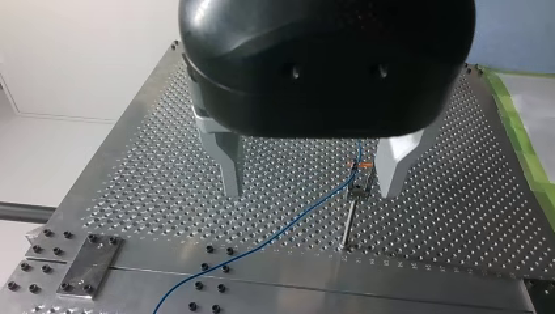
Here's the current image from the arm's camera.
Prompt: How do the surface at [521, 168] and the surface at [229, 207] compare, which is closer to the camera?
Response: The surface at [229, 207].

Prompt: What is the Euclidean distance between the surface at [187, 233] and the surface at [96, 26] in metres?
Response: ~1.335 m.

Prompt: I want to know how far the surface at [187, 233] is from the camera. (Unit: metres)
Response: ~0.603 m.

